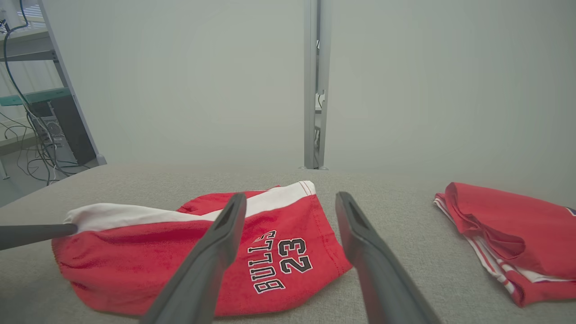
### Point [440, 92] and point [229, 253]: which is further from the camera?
point [440, 92]

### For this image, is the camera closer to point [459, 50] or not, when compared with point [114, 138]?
yes

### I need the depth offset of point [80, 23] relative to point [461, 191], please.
0.455m

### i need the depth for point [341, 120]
0.733m

